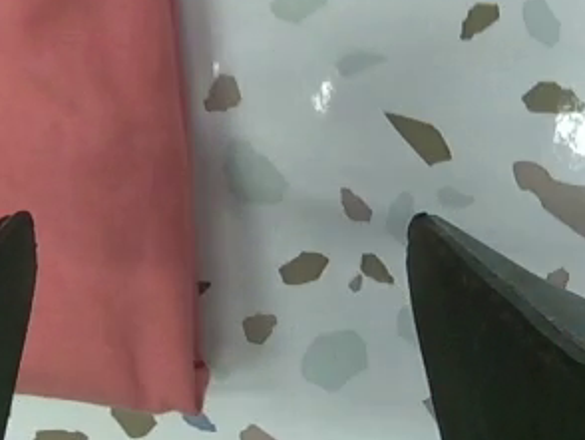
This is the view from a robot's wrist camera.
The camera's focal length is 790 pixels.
Operator: Tell me which of point column 454, row 367 and point column 10, row 182 is more distant from the lens.
Robot: point column 10, row 182
Operator: Let me know the depth of point column 195, row 38. (in cm) Number only.
Robot: 19.5
Operator: How far is point column 154, row 40 from where the picture was taken in cm? Number only.
Robot: 18.4
Operator: So how far away from us is point column 88, row 64 in this picture in cm? Number only.
Robot: 18.6
